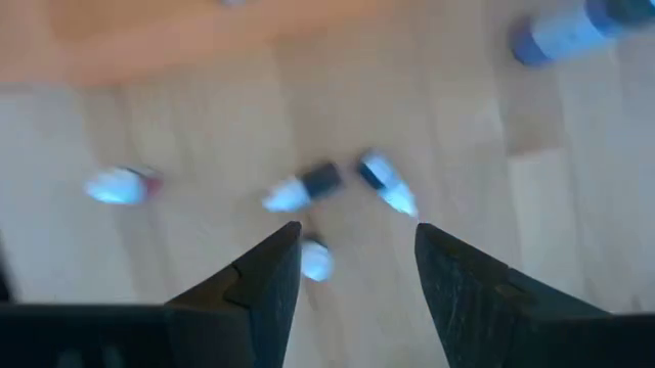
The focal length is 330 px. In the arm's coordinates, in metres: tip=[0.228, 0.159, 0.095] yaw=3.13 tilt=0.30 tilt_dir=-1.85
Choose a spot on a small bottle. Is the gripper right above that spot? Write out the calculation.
Small bottle: at (308, 187)
Going straight down, the gripper lands at: (330, 201)
Error right in the picture ≈ -0.015 m
Error up in the picture ≈ 0.010 m
Picture right, in the arm's axes = (cos(yaw), sin(yaw)) = (cos(3.13), sin(3.13)) = (-1.000, 0.012)
Picture up, in the arm's axes = (-sin(yaw), cos(yaw)) = (-0.012, -1.000)
Move = error right × picture right + error up × picture up = -0.015 × (-1.000, 0.012) + 0.010 × (-0.012, -1.000) = (0.015, -0.010) m
Target = tip + move = (0.228, 0.159) + (0.015, -0.010) = (0.243, 0.149) m
Length of the move = √(0.015² + (-0.010)²) = 0.018 m
Lined up (within 0.02 m)? 0.018 < 0.02, so yes
